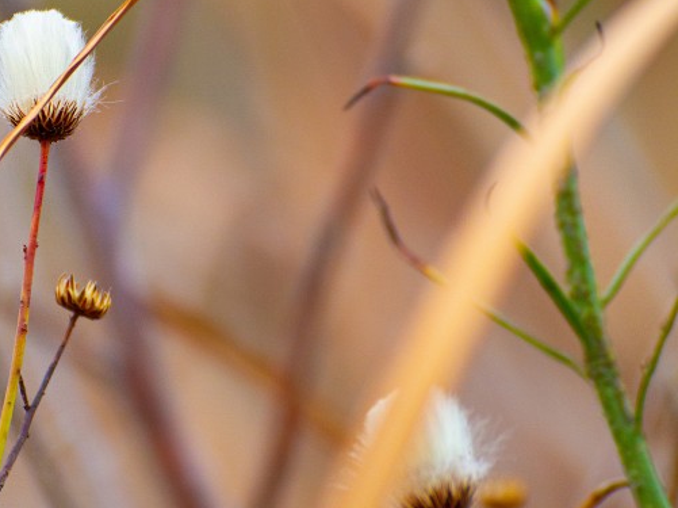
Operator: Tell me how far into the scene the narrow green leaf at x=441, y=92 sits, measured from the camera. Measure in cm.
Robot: around 15.7 cm
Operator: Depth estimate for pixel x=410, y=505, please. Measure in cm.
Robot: around 14.8 cm
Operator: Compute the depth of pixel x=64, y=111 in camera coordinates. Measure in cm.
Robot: around 14.4 cm
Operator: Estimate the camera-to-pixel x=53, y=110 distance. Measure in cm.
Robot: around 14.4 cm
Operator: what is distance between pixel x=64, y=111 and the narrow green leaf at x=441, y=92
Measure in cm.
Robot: around 3.4 cm
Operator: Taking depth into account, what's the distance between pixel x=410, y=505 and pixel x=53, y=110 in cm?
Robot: around 4.4 cm
